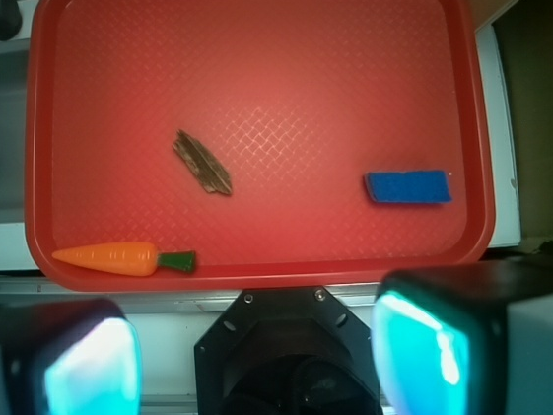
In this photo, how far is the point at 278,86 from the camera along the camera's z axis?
286mm

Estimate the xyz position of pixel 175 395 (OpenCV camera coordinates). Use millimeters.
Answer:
(-87, 165, 274)

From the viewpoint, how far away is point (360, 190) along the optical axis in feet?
0.939

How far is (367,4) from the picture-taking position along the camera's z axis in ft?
0.972

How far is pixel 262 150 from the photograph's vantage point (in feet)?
0.924

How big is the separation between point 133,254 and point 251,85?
0.175 meters

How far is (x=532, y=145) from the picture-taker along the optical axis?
0.918 feet

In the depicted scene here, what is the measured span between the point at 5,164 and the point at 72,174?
3.20 inches

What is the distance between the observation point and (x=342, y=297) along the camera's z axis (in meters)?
0.274

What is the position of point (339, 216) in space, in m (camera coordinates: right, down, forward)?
(0.054, 0.008, 0.284)

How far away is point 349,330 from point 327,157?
145 mm

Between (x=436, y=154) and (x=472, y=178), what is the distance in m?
0.038

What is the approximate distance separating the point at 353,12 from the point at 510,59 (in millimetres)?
154

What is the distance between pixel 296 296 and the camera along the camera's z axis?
263 mm

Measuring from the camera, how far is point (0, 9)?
25.6cm

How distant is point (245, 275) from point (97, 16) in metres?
0.270

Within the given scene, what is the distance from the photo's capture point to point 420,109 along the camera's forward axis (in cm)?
29.5

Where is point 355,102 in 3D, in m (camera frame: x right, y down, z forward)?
(0.071, -0.094, 0.291)
